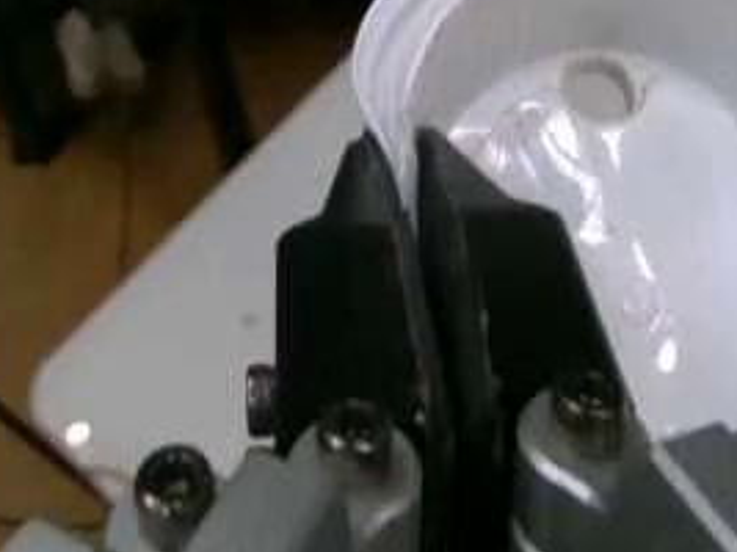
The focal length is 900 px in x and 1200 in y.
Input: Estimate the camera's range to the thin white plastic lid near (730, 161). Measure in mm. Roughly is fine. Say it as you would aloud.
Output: One hundred seventy-four millimetres.
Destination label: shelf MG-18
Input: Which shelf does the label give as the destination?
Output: The label gives shelf MG-18.
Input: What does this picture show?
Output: A gripper with dark jaws is pinching the edge of a thin, whitish, plastic-looking item above a white surface, with a brown floor in the background.
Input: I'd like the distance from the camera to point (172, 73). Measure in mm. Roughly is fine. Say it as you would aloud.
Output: Two thousand four hundred one millimetres.
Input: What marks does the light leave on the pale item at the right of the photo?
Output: Bright, shiny glare spots
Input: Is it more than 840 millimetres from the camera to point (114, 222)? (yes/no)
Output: Yes.
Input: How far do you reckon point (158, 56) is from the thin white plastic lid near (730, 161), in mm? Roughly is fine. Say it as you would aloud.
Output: Two thousand four hundred forty-two millimetres.
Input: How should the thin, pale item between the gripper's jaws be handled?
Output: Grip it lightly by its edge so that it doesn't bend or crack.
